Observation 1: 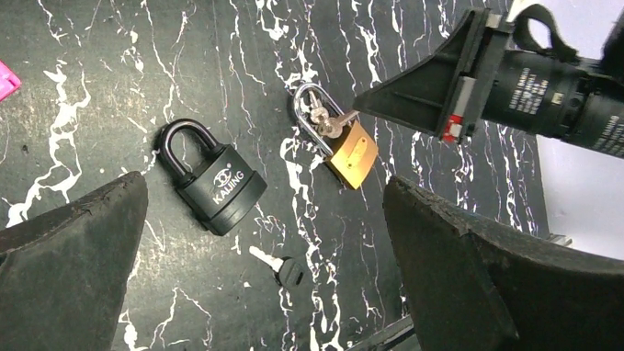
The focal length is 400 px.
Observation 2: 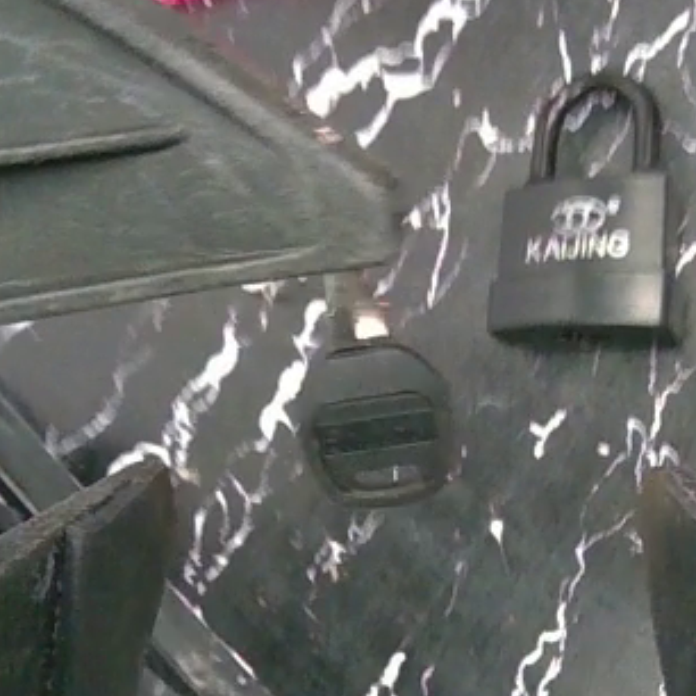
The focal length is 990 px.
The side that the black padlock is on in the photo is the right.
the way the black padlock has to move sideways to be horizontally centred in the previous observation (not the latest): right.
